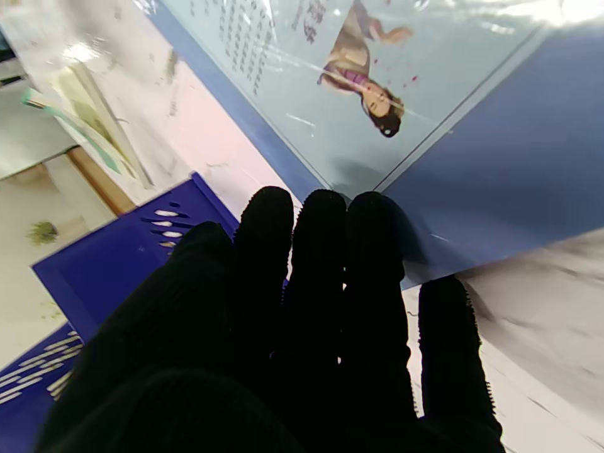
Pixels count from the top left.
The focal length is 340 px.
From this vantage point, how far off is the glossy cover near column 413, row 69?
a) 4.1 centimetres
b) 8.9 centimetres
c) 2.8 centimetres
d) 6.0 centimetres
b
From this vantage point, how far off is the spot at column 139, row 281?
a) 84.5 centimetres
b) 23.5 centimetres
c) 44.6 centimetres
b
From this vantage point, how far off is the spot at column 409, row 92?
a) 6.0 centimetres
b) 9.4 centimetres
b
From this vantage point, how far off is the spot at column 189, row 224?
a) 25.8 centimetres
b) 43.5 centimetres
a
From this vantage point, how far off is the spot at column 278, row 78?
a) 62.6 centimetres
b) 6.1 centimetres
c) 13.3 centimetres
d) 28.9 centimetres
c
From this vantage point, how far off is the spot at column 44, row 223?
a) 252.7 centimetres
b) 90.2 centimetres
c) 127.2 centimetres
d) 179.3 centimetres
b
